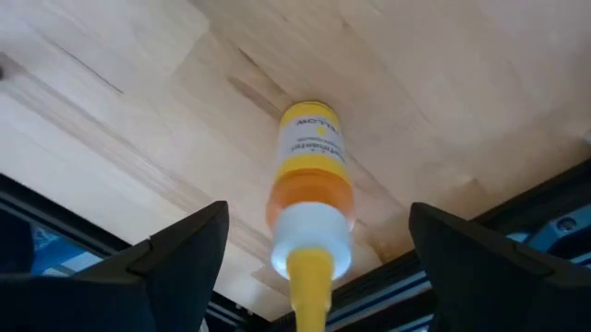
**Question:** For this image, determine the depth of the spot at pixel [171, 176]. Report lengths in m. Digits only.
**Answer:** 0.204

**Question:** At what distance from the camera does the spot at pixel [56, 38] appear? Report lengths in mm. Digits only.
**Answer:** 154

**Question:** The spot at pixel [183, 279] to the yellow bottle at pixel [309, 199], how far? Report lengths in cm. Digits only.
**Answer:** 4.7

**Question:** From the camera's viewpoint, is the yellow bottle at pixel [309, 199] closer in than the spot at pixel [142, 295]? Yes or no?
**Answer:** no

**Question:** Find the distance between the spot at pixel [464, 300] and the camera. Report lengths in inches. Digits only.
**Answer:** 3.1

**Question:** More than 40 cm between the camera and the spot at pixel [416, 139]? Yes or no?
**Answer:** no

